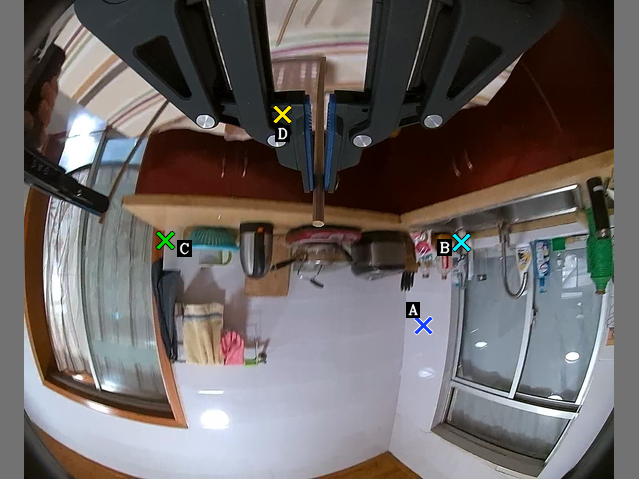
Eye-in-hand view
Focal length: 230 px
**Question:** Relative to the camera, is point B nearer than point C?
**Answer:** No

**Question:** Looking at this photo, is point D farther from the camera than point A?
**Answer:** No

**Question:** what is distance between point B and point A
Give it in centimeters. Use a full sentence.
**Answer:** The distance separating point B and point A is roughly 72 cm.

